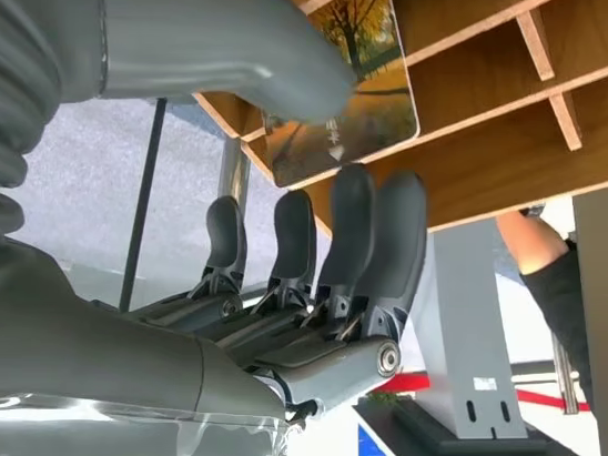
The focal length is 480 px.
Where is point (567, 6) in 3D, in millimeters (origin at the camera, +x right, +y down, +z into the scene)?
(75, -63, 130)

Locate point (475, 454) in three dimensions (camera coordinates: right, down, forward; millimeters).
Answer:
(299, 394, 788)

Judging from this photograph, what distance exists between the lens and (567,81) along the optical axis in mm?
124

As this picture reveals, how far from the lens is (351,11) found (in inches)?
5.40

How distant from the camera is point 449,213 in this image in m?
0.170

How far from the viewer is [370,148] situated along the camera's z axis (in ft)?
0.447

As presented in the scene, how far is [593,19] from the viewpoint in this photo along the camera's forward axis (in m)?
0.124

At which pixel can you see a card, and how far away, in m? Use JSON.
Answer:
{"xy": [375, 110], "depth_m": 0.133}

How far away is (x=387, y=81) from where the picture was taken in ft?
0.428

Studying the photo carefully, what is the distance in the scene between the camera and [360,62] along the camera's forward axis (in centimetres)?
13.6

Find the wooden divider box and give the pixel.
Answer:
(601, 98)

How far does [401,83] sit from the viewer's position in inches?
5.05
